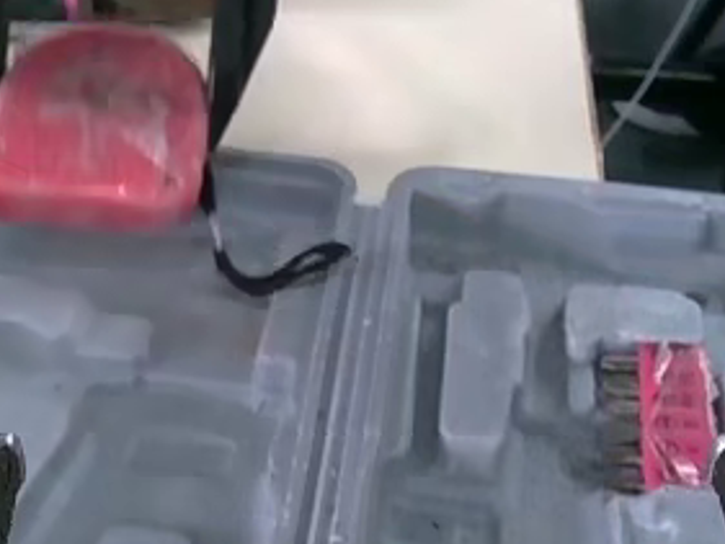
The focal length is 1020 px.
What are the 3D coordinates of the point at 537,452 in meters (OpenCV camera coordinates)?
(0.042, 0.044, 0.246)

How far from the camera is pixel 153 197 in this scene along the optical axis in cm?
24.9

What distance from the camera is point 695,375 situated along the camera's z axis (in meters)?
0.26

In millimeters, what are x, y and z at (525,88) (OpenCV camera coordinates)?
(59, -66, 387)

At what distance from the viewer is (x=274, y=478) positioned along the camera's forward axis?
0.765 ft

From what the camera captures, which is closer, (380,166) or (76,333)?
(76,333)

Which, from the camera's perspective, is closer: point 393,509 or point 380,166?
point 393,509

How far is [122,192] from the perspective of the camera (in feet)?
0.81

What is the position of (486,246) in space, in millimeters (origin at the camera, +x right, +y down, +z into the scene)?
(36, -7, 302)

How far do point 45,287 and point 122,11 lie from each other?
0.17m

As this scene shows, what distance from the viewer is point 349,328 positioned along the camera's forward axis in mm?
257

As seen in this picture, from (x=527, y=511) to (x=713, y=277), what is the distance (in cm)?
11.1

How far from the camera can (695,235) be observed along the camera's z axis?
12.05 inches

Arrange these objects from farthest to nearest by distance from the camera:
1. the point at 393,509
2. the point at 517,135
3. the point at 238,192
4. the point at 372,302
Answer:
the point at 517,135
the point at 238,192
the point at 372,302
the point at 393,509

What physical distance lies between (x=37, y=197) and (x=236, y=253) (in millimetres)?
64

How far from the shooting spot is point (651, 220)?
304 mm

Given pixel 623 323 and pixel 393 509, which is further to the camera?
pixel 623 323

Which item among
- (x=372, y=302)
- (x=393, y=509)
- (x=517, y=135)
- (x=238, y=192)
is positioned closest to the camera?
(x=393, y=509)

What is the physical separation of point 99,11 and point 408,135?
0.14 m

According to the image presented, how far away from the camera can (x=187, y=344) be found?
26.7 centimetres

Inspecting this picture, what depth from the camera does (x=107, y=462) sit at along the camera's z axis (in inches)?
9.30

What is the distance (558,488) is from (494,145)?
0.486ft

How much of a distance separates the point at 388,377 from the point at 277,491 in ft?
0.13
